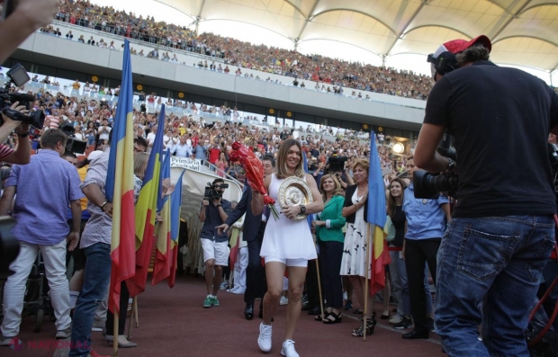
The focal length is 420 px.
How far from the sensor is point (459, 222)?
198 cm

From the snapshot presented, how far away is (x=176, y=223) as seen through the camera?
6.68m

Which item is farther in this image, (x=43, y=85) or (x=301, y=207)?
(x=43, y=85)

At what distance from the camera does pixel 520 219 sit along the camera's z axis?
1859 mm

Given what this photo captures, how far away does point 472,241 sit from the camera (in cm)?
190

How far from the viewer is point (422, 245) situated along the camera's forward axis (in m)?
4.65

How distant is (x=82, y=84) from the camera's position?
25.6m

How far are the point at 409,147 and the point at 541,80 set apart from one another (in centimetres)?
3628

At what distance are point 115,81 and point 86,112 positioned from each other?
14749 mm

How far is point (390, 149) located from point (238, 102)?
12.9m

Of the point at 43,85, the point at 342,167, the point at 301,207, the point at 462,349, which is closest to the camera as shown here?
the point at 462,349

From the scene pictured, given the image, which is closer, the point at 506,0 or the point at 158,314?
the point at 158,314

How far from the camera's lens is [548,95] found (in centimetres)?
206

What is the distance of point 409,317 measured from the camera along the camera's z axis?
17.6 ft

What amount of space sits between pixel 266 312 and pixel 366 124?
3602 centimetres

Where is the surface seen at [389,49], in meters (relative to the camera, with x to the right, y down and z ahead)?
(12.02, -14.03, 45.69)

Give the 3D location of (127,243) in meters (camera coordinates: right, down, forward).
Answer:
(-1.21, 0.52, 3.34)

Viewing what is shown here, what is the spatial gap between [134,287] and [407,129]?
3863 centimetres

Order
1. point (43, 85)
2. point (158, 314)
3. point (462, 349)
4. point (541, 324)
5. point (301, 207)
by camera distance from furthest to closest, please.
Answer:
point (43, 85), point (158, 314), point (301, 207), point (541, 324), point (462, 349)

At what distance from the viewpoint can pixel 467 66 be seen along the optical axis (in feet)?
7.04

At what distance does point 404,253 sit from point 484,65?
322cm

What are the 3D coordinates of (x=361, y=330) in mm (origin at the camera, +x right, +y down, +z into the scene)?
(942, 1739, 4793)

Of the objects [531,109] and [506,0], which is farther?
[506,0]
